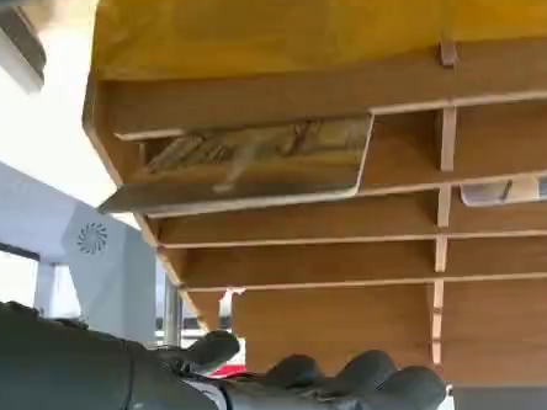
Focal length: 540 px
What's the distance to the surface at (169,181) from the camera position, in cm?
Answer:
The range from the camera to the surface at (169,181) is 12.2 centimetres.
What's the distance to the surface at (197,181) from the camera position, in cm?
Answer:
The range from the camera to the surface at (197,181) is 11.9 centimetres.
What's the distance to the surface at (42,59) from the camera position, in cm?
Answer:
The range from the camera to the surface at (42,59) is 22.2 centimetres.
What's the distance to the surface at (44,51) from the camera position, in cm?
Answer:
The range from the camera to the surface at (44,51) is 22.5 centimetres.
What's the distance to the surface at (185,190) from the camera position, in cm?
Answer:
The range from the camera to the surface at (185,190) is 11.6 centimetres.
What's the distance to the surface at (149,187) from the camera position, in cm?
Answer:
The range from the camera to the surface at (149,187) is 12.1 centimetres.
